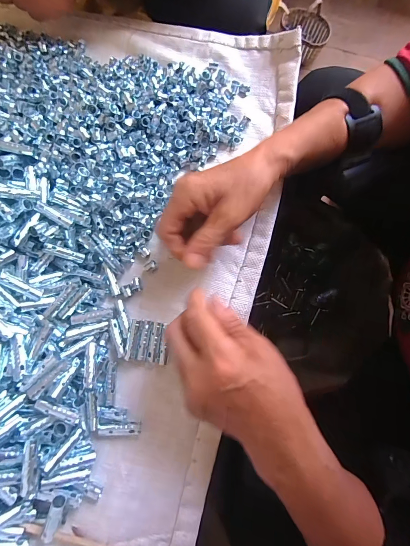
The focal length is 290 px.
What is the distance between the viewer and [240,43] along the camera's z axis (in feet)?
1.213

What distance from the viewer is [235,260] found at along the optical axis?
1.047 feet

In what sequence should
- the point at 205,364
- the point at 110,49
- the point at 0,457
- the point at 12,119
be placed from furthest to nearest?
the point at 110,49, the point at 12,119, the point at 0,457, the point at 205,364

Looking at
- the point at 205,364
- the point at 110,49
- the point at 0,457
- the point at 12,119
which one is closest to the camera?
the point at 205,364

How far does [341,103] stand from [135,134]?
212 millimetres

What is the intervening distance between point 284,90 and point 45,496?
1.569ft

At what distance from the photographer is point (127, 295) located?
0.309 metres

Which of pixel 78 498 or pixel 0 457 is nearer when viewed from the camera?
pixel 0 457

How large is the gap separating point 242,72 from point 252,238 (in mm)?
228

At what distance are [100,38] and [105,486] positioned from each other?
536mm

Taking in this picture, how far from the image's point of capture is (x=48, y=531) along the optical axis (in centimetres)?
26.0

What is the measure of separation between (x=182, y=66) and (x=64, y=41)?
0.181 metres

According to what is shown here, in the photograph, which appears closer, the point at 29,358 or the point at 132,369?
the point at 29,358

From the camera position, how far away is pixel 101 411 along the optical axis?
11.42 inches

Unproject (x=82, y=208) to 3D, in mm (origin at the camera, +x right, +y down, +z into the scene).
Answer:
(-128, -69, 300)

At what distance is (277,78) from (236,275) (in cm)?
25.6

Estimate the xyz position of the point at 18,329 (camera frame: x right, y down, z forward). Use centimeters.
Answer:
(-17.1, 5.0, 27.3)

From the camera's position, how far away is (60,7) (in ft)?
1.124

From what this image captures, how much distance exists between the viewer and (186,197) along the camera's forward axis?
0.238 m

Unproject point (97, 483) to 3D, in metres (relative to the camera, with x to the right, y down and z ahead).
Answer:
(-0.097, 0.185, 0.281)

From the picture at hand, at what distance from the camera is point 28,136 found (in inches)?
11.50

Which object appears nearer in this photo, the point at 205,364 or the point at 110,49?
the point at 205,364

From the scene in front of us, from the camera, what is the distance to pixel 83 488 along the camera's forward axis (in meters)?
0.275
